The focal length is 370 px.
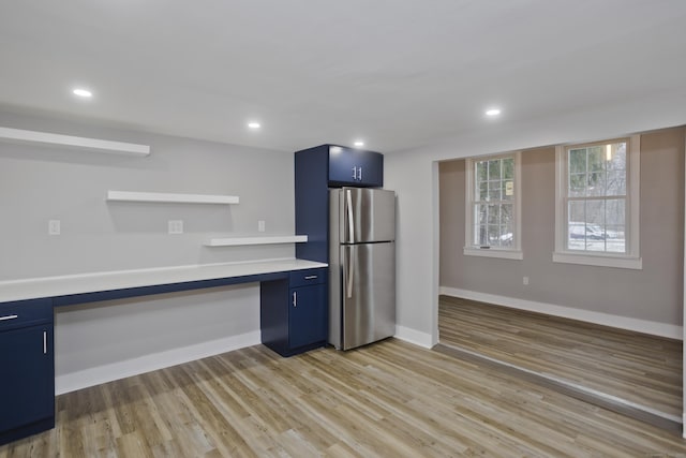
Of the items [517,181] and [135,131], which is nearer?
[135,131]

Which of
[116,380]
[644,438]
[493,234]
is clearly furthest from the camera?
[493,234]

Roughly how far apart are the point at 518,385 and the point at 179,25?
11.1 feet

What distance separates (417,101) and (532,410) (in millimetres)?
2341

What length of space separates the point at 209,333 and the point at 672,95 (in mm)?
4165

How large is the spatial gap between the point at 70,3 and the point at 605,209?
5442 millimetres

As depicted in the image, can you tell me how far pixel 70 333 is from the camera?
9.82ft

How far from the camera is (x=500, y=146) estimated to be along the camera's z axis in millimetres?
3340

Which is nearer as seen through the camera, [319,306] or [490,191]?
[319,306]

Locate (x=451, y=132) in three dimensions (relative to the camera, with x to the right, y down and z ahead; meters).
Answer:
(1.01, -0.90, 3.46)

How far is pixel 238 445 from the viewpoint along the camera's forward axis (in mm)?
2305

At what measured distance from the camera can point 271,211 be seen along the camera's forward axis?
4211mm

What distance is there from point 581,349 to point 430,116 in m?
2.91

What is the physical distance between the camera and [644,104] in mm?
2490

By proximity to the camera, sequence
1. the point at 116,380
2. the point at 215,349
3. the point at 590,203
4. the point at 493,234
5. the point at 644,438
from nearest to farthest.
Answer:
the point at 644,438
the point at 116,380
the point at 215,349
the point at 590,203
the point at 493,234

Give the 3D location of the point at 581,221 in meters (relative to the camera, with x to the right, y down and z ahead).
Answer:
(3.12, -0.10, 4.88)

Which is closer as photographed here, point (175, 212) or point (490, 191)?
point (175, 212)

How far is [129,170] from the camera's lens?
3.28 m

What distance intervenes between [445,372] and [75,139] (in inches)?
140

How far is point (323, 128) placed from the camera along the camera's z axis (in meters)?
3.25

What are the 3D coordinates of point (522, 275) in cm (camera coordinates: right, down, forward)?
(258, 66, 536)

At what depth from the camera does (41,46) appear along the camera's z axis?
172cm

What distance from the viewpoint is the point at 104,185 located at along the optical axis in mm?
3156
